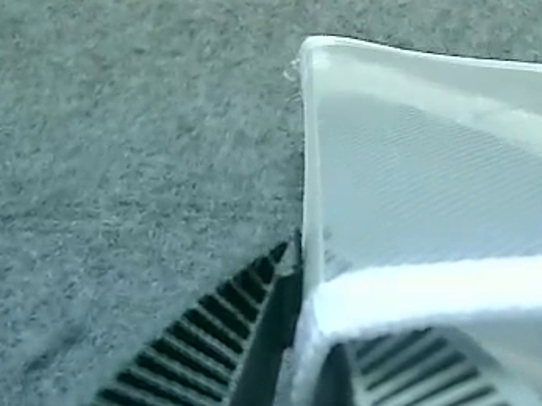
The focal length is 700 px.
[request] Report the depth value at point column 35, row 231. Use millimeters. Just the number.
[reply] 321
[request] Compute the depth of point column 136, row 247 in camera coordinates. Use millimeters. Just the number.
[reply] 311
[request] In this picture, how far from the camera is point column 147, row 208 in millimeters? Just the number.
[reply] 319
